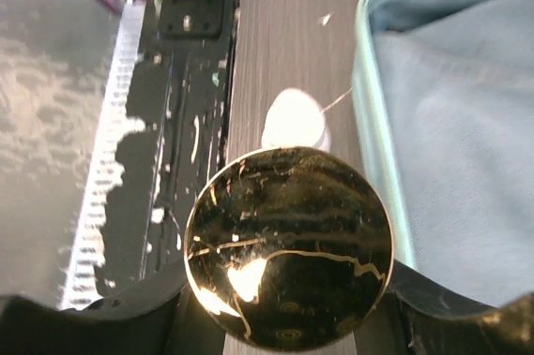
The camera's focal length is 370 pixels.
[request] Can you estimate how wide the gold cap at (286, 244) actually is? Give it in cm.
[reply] roughly 4.7 centimeters
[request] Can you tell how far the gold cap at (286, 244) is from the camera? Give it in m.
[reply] roughly 0.083 meters
